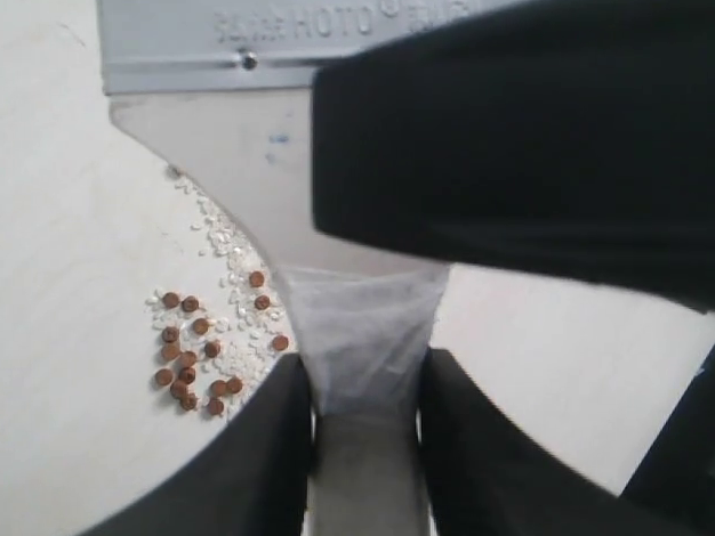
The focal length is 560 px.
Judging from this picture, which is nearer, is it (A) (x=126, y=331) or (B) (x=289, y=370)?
(B) (x=289, y=370)

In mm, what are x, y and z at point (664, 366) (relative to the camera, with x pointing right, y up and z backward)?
(204, -65, -381)

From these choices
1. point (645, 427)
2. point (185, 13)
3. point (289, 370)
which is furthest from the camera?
point (645, 427)

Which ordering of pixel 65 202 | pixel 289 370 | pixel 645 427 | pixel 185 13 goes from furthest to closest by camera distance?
pixel 645 427, pixel 65 202, pixel 289 370, pixel 185 13

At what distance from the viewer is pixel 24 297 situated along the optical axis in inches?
9.59

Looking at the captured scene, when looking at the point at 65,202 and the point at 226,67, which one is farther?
the point at 65,202

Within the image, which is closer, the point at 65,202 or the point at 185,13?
the point at 185,13

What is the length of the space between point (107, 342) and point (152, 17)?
0.20m

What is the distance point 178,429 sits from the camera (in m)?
0.27

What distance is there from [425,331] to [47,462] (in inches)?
8.70

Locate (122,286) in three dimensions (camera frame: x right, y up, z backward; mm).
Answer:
(-106, -8, -257)

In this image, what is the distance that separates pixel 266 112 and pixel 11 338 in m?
0.21

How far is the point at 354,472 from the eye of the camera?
104 millimetres

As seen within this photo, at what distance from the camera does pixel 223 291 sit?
273 mm

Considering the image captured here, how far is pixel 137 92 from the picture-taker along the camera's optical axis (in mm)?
89

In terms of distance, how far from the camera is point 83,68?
0.807ft

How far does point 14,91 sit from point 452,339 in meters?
0.24

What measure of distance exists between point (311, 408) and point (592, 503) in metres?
0.06

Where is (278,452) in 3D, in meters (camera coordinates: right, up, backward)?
(-0.011, -0.026, -0.082)

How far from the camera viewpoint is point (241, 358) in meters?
0.28

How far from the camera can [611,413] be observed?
36.6 cm

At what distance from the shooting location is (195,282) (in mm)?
268

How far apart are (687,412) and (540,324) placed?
0.452ft
